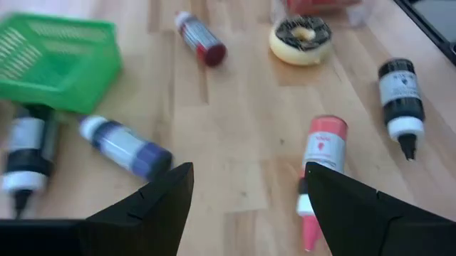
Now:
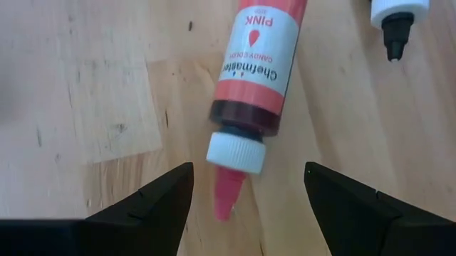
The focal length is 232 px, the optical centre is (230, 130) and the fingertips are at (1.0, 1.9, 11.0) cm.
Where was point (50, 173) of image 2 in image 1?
[205, 217]
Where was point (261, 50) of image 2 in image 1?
[325, 152]
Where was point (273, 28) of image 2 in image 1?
[330, 142]
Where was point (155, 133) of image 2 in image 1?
[263, 198]
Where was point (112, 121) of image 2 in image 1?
[240, 190]
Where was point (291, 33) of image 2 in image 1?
[340, 143]
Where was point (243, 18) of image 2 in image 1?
[313, 137]
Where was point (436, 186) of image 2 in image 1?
out of view
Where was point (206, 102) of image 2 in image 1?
[293, 182]
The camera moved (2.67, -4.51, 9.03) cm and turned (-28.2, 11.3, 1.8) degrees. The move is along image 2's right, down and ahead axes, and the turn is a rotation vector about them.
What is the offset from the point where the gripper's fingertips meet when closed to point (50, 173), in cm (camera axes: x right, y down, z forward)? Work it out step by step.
In image 1: (205, 217)
Lens distortion: small
With the camera's turn undone = (205, 217) rotated by (28.2, -11.3, -1.8) degrees = (160, 101)
Disparity in x = 160 − 50 = 110 px
Pixels from centre = 160 − 230 = -70 px
Depth = (focal length × move right − pixels from centre × move ahead) / disparity = (232 × 2.67 − (-70) × 9.03) / 110 = (619.44 − (-632.1)) / 110 = 1251.54 / 110 = 11.4 cm
Right of the camera = (x − centre x) × depth / focal length = (50 − 230) × 11.4 / 232 = -8.8 cm
Down from the camera = (y − centre y) × depth / focal length = (173 − 130) × 11.4 / 232 = 2.1 cm
From the fingertips = (right, down, depth) − fingertips = (-8.8, 2.1, 11.4) − (1.0, 1.9, 11.0) = (-9.8, 0.2, 0.4) cm
Would the fingertips close on that exact spot? no
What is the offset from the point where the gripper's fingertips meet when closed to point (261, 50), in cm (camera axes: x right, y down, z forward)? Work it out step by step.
In image 1: (325, 152)
Lens distortion: small
With the camera's turn undone = (325, 152) rotated by (28.2, -11.3, -1.8) degrees = (278, 32)
Disparity in y = 32 − 50 = -18 px
Pixels from centre = 32 − 130 = -98 px
Depth = (focal length × move down − pixels from centre × move ahead) / disparity = (232 × (-4.51) − (-98) × 9.03) / (-18) = (-1046.32 − (-884.94)) / (-18) = -161.38 / (-18) = 9.0 cm
Right of the camera = (x − centre x) × depth / focal length = (261 − 230) × 9.0 / 232 = 1.2 cm
Down from the camera = (y − centre y) × depth / focal length = (50 − 130) × 9.0 / 232 = -3.1 cm
From the fingertips = (right, down, depth) − fingertips = (1.2, -3.1, 9.0) − (1.0, 1.9, 11.0) = (0.2, -5.0, -2.0) cm
Would the fingertips close on that exact spot? no
